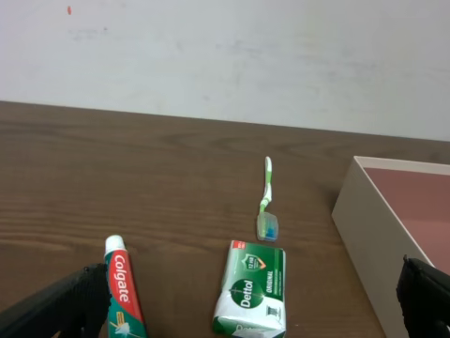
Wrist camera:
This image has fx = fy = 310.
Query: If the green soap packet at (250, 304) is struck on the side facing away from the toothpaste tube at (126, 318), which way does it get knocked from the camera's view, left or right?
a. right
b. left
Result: b
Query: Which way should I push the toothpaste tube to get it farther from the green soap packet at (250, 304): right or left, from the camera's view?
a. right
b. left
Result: b
